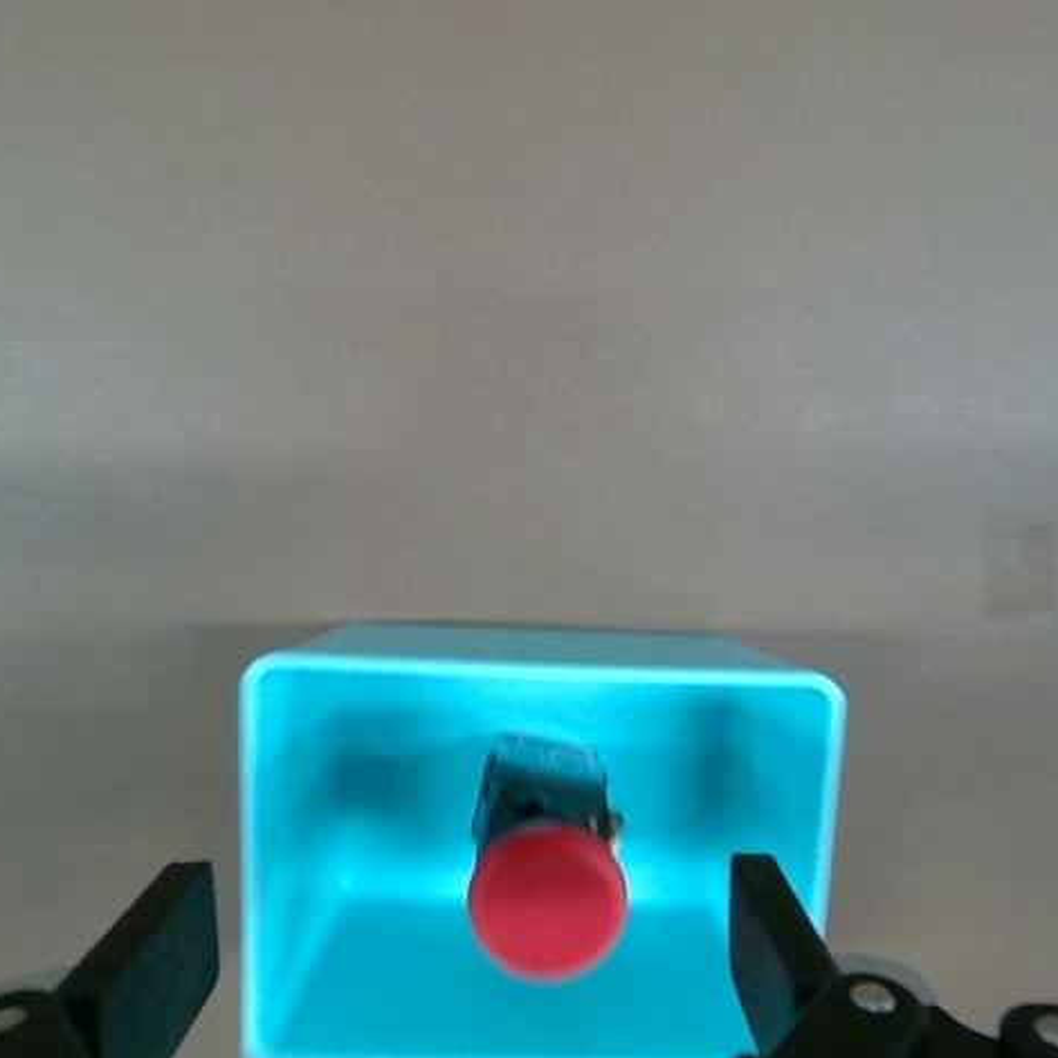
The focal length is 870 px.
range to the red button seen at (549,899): 204 mm
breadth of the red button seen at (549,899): 38 mm
